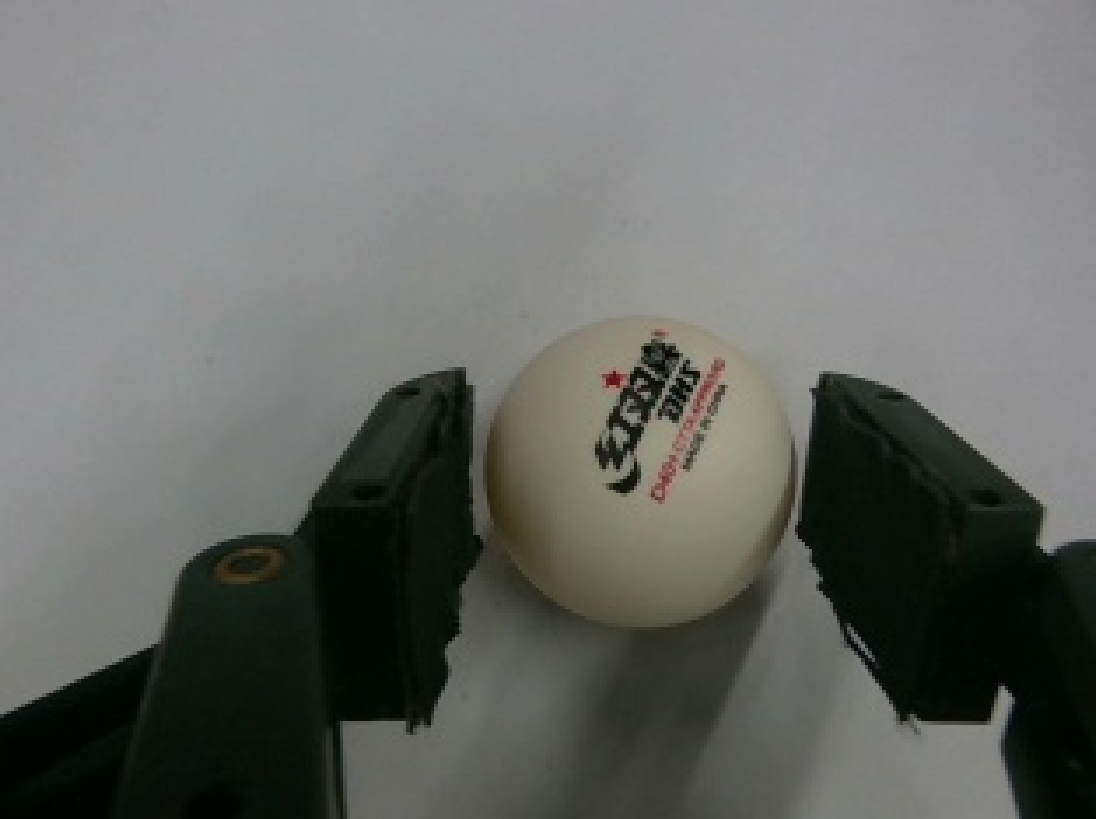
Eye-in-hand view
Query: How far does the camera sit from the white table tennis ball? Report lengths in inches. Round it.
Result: It's 3 in away.
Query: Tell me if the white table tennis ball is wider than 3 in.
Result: No
